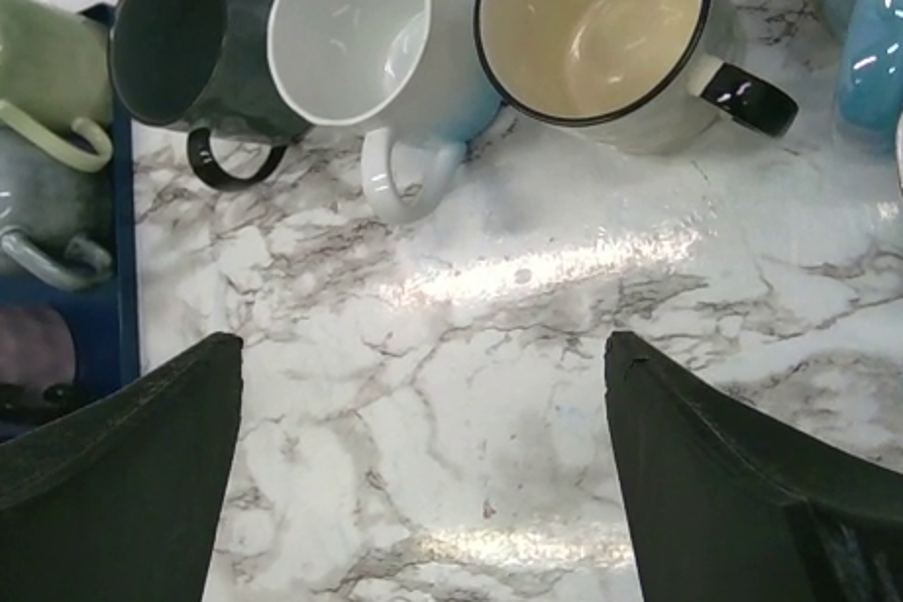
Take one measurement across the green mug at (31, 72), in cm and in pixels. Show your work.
Physical size ≈ 8.3 cm
Opposite edges: (13, 127), (53, 8)
Size in the image = sqrt((53 - 13)^2 + (127 - 8)^2) = 126 px
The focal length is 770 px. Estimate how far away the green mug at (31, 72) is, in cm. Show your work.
Distance from the camera = focal length * physical size / size in the image = 770 * 8.3 / 126 = 50.7 cm
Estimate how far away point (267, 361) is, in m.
0.46
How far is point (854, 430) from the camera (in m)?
0.30
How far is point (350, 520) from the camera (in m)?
0.42
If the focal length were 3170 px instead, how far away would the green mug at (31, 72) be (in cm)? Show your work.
Distance from the camera = focal length * physical size / size in the image = 3170 * 8.3 / 126 = 208.8 cm
